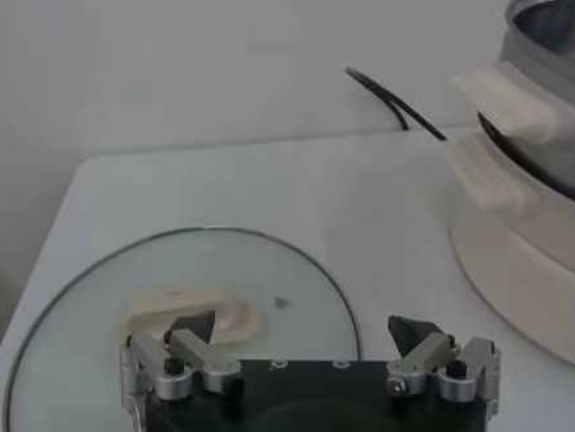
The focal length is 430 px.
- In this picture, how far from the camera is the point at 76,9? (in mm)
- 464 mm.
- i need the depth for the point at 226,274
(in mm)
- 409 mm.
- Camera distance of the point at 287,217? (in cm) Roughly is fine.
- 48 cm.
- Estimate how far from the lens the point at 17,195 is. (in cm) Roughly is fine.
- 59 cm.
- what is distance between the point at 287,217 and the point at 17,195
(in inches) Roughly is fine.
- 16 in.
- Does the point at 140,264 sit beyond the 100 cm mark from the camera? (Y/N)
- N.
